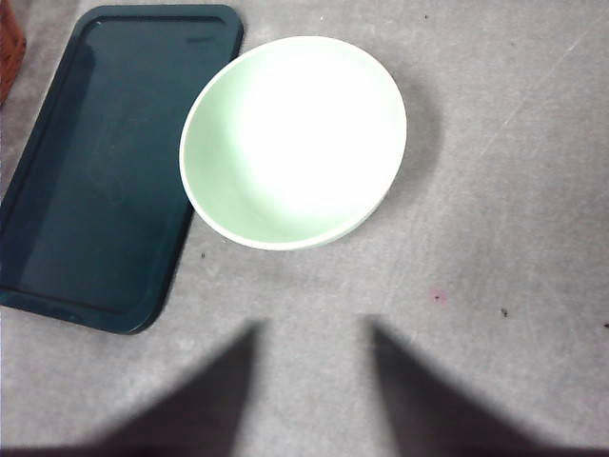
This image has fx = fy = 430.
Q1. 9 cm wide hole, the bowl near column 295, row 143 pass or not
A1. No.

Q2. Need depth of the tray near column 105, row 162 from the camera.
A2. 33.7 cm.

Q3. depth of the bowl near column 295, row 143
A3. 31.5 cm.

